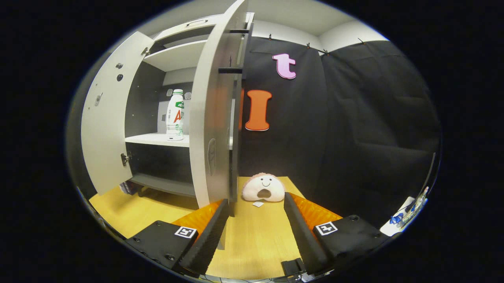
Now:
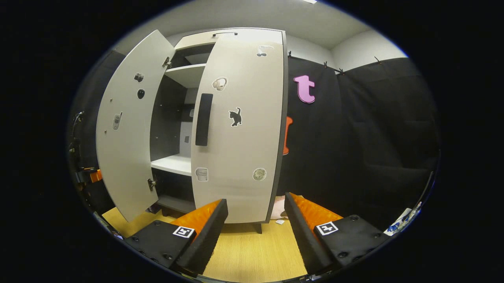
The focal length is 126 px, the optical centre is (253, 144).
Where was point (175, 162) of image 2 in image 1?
[147, 137]
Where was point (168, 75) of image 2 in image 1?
[146, 61]
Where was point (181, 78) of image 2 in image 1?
[160, 63]
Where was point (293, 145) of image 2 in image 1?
[273, 120]
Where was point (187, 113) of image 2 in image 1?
[164, 94]
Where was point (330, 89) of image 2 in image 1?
[312, 67]
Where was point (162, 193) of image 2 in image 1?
[138, 171]
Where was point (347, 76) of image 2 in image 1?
[331, 56]
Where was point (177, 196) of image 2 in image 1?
[151, 173]
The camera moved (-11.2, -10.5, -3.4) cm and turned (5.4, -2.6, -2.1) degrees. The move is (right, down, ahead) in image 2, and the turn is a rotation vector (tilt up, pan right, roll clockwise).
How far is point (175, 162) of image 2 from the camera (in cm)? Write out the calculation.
Match in image 1: (147, 137)
Lens distortion: too large to triangulate
Depth ≈ 48.3 cm
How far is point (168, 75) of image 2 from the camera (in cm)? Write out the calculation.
Match in image 1: (146, 61)
Lens distortion: too large to triangulate
Depth ≈ 40.1 cm
